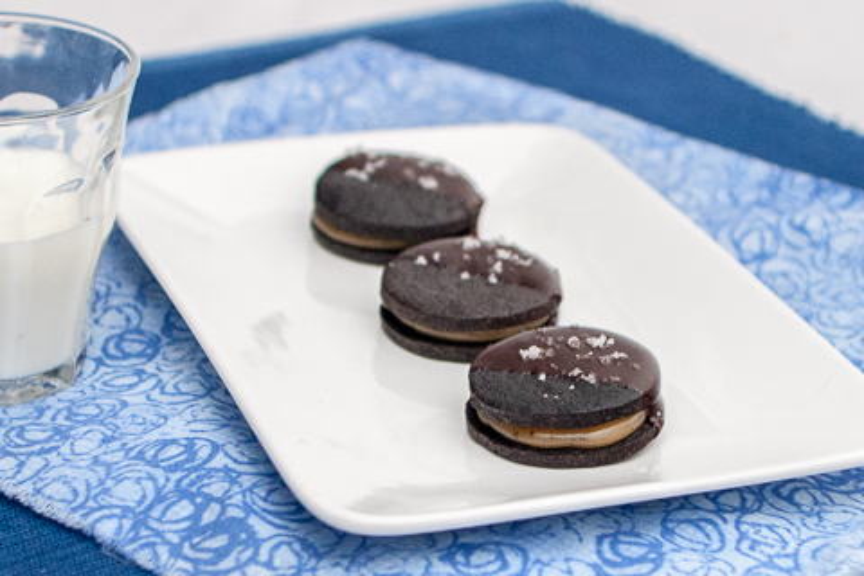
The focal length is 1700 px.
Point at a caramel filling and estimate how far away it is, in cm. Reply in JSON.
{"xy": [569, 434], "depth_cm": 43.5}
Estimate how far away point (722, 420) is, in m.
0.466
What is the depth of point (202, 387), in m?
0.482
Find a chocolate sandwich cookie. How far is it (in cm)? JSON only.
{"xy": [566, 398], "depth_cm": 43.5}
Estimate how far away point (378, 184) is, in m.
0.571
